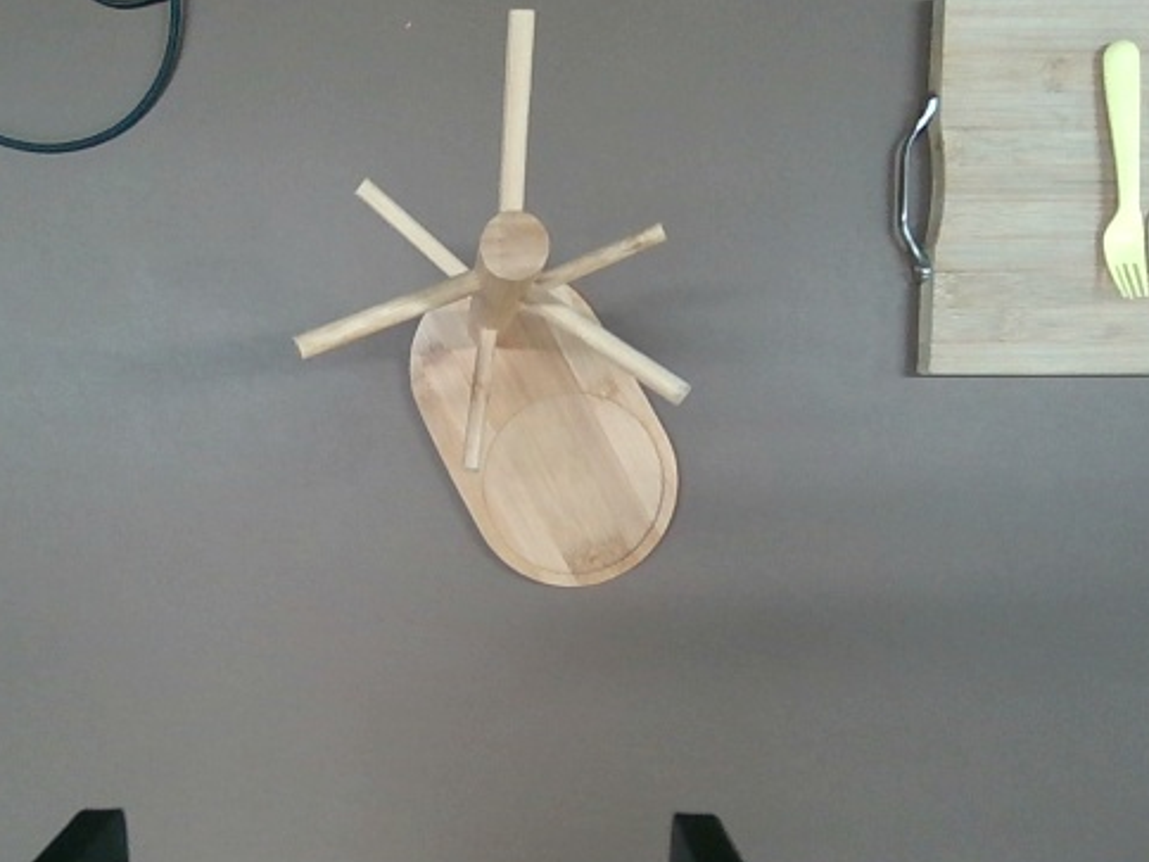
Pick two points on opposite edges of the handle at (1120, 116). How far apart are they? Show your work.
True size ≈ 9.7 cm
Opposite edges: (1120, 41), (1120, 200)
Size in the image = 200 − 41 = 159 px
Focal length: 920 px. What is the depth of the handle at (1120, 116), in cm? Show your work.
Distance = focal length × true size ÷ size in the image = 920 × 9.7 ÷ 159 = 56.1 cm
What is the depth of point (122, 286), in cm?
60.1
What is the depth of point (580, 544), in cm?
61.2
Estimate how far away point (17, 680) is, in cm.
62.7
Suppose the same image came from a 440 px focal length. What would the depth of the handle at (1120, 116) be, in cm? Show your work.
Distance = focal length × true size ÷ size in the image = 440 × 9.7 ÷ 159 = 26.8 cm
